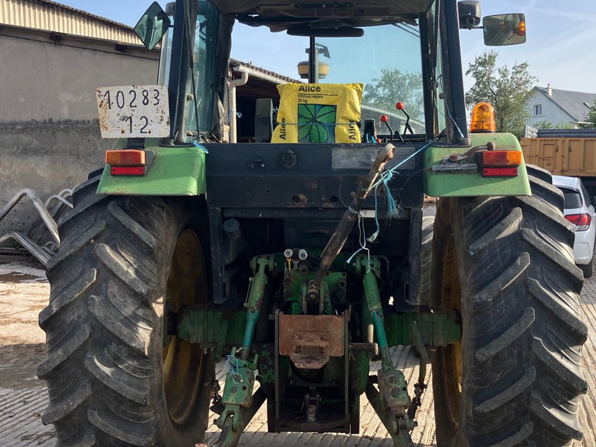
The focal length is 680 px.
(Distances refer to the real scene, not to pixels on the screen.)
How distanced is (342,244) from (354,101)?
4.37ft

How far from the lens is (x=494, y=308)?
2848 mm

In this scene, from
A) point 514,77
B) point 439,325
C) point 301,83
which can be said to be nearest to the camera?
point 439,325

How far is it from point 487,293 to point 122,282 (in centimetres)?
157

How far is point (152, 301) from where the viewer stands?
3061 millimetres

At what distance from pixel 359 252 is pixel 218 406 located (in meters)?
1.11

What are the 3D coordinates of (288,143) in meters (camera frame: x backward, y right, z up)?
(-3.28, -0.05, 0.39)

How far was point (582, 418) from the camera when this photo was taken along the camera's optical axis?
4487 millimetres

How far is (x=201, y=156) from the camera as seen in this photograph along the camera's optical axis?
3215 mm

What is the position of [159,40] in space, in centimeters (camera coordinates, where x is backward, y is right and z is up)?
(-379, -77, 102)

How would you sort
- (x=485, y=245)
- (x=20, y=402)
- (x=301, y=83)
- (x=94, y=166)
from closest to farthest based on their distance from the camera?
(x=485, y=245)
(x=301, y=83)
(x=20, y=402)
(x=94, y=166)

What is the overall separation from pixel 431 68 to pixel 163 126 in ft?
6.07

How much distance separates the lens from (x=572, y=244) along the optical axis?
3.09 meters

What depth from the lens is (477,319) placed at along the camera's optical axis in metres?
2.86

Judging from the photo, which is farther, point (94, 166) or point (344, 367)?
point (94, 166)

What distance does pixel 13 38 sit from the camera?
1355cm

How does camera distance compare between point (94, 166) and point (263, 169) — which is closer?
point (263, 169)

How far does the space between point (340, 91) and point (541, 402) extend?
2096 mm

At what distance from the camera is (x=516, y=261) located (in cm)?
289

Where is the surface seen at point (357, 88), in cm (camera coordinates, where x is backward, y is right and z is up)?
(-407, 36, 82)

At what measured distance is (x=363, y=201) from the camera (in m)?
3.20

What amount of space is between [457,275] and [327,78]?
1.63 m

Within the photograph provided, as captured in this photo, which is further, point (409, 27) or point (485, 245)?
point (409, 27)
